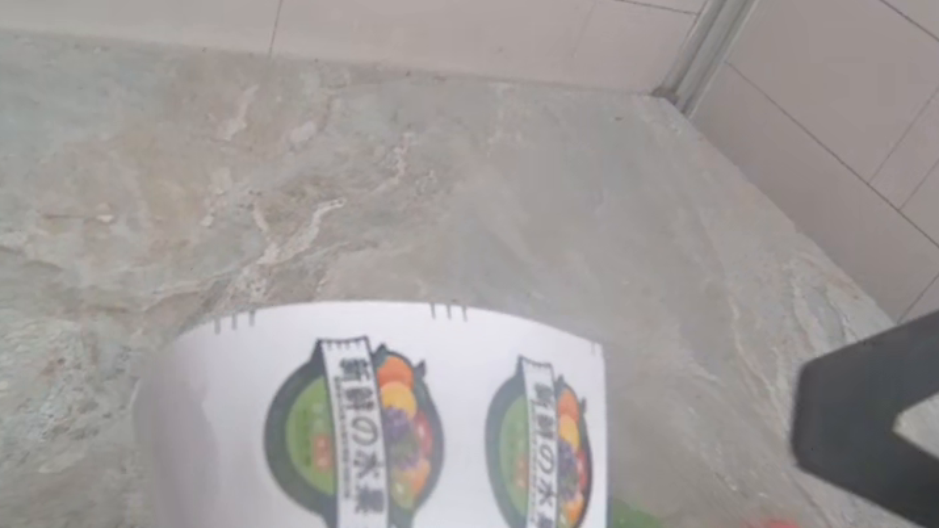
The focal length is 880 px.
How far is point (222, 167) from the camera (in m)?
0.511
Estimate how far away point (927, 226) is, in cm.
73.8
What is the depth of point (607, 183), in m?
0.683
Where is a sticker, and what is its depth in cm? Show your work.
Position in the image: (351, 440)
Edges: (275, 398), (435, 481)
Span in pixels = √((435 - 275)² + (481 - 398)²) = 180 px
True span ≈ 1.9 cm
Depth = focal length × true span / span in pixels = 880 × 1.9 / 180 = 9.3 cm
